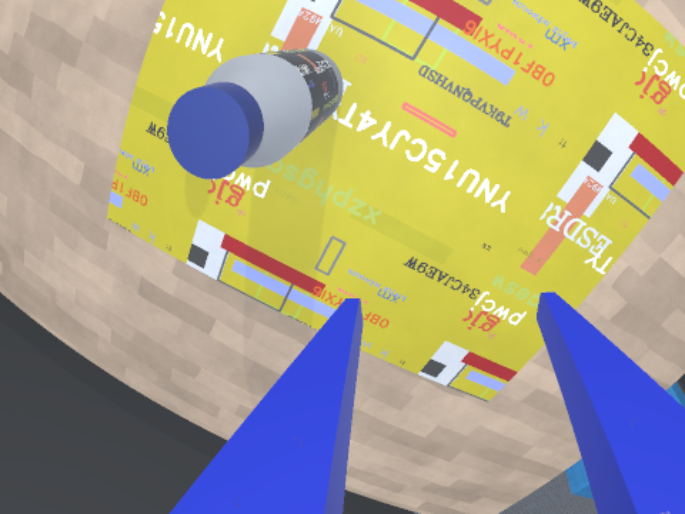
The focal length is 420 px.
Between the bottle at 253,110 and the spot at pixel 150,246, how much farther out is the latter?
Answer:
Approximately 17.7cm.
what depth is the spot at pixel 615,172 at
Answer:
Approximately 21.8cm.
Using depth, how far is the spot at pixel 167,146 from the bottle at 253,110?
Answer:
Approximately 16.4cm.
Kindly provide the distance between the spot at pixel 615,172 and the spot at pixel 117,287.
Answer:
Approximately 38.7cm.
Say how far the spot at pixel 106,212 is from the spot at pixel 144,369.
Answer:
Approximately 16.3cm.
